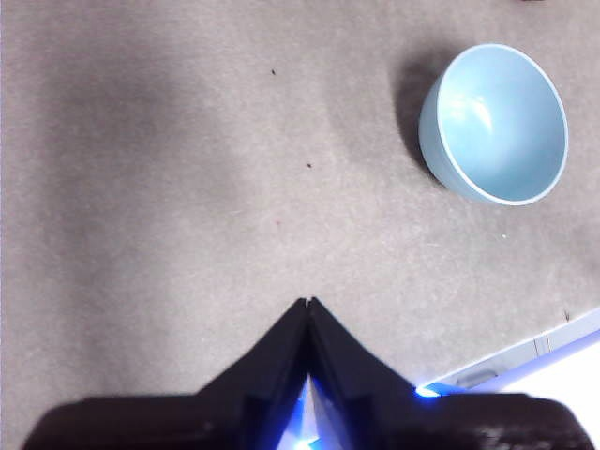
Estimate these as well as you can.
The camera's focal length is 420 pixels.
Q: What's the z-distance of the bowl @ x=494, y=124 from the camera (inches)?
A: About 14.2 inches.
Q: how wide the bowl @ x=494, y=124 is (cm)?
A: 11.7 centimeters wide.
